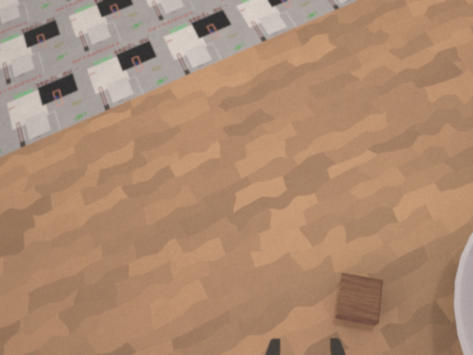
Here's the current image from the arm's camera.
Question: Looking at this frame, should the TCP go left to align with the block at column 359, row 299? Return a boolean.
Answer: False

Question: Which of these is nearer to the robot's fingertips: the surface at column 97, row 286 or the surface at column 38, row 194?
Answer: The surface at column 97, row 286

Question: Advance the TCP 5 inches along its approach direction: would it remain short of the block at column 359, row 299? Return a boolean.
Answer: False

